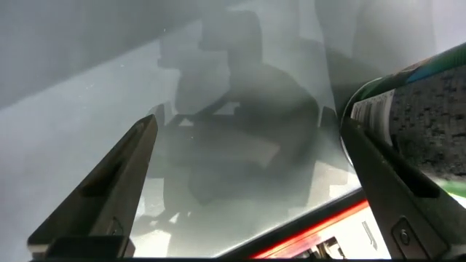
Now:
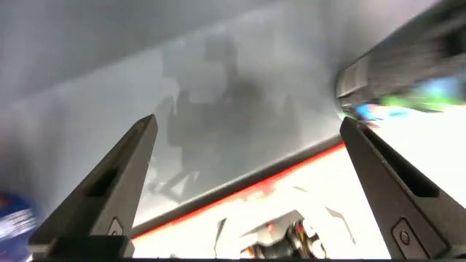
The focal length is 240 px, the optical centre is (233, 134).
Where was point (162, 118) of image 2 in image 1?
hidden
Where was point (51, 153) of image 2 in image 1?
out of view
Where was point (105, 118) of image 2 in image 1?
[40, 170]
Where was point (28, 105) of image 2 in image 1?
out of view
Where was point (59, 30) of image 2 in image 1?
out of view
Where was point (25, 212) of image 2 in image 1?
out of view
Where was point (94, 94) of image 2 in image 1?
[25, 137]
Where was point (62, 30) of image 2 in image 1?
out of view
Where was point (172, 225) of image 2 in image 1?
out of view
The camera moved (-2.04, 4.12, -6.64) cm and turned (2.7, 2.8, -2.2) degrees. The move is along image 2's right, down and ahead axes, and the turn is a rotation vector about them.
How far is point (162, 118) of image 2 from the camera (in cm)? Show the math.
Same point in image 1: hidden, so can't triangulate
Estimated depth ≈ 21.9 cm
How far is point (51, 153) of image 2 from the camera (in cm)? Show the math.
Same point in image 1: out of view, so can't triangulate
Estimated depth ≈ 21.0 cm
